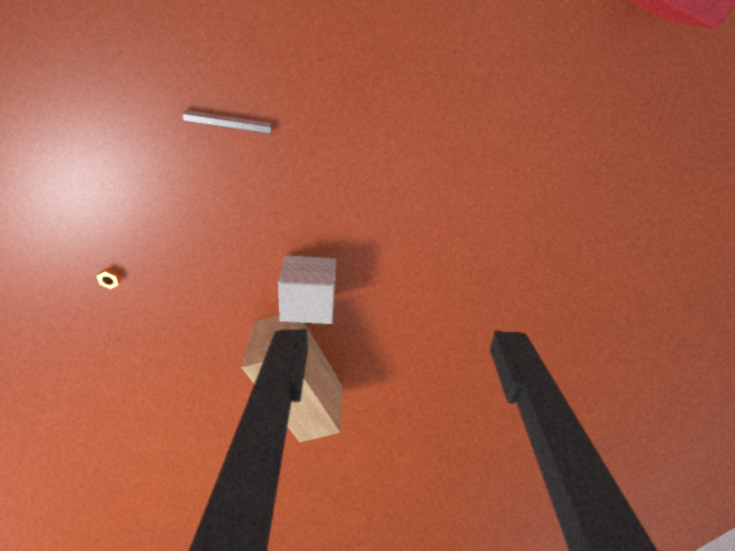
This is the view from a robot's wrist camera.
Q: Is the spot at (180, 319) less than 0.2 m out from the lens? Answer in JSON.
A: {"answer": false}
Q: Is the spot at (329, 85) less than 0.13 m out from the lens? Answer in JSON.
A: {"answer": false}
Q: Is the spot at (311, 471) less than 0.9 m out from the lens? Answer in JSON.
A: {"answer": true}
Q: Is the nut near (109, 281) less than 0.3 m out from the lens? Answer in JSON.
A: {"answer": true}
Q: Is the block near (307, 289) less than 0.4 m out from the lens? Answer in JSON.
A: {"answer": true}
